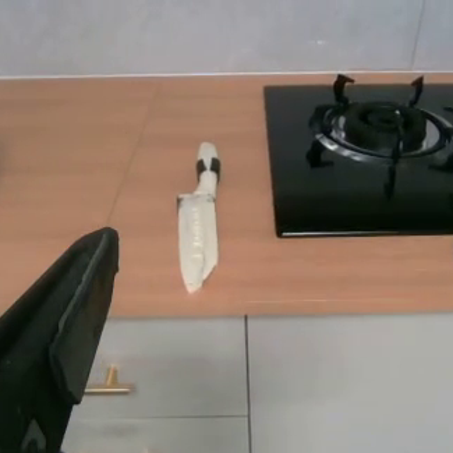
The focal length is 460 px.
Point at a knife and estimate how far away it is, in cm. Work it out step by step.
Position in the image: (198, 243)
Edge pixels: (178, 217), (215, 217)
Size in pixels = 215 - 178 = 37 px
Physical size: about 3.6 cm
Distance from the camera = focal length * physical size / size in pixels = 460 * 3.6 / 37 = 44.8 cm
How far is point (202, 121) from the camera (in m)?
0.618
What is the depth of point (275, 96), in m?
0.657
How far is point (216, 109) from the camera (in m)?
0.641
